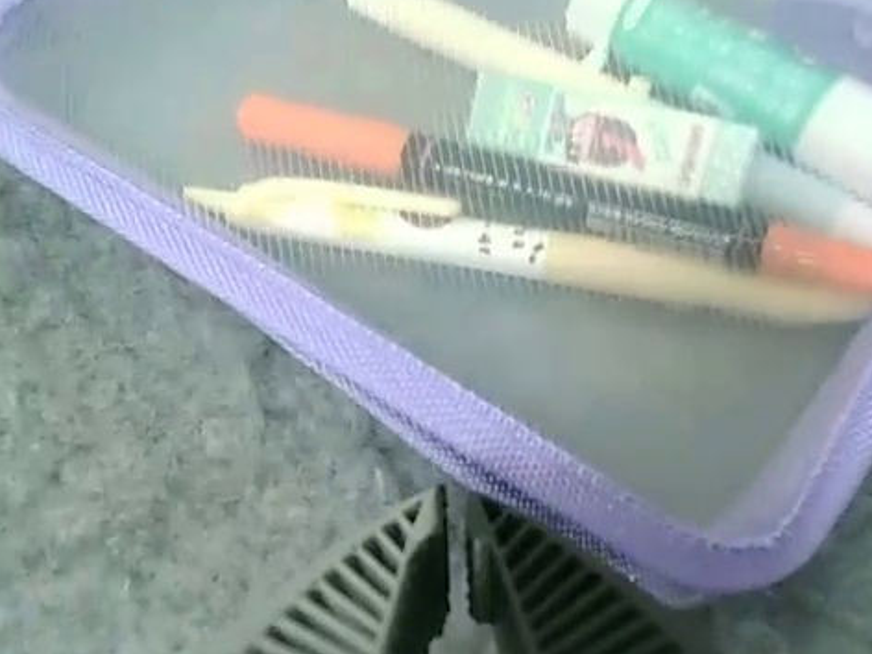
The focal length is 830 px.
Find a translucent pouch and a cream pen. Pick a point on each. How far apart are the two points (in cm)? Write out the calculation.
Translucent pouch: at (630, 213), depth ≈ 17.9 cm
Cream pen: at (584, 263), depth ≈ 17.6 cm
Offset across the image ≈ 1.5 cm
Depth offset = 17.9 - 17.6 = 0.3 cm
Total distance = √(offset across the image² + depth offset²) = √(1.5² + 0.3²) = 1.5 cm
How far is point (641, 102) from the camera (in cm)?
18.3
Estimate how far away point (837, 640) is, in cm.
15.1
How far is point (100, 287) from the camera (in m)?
0.185
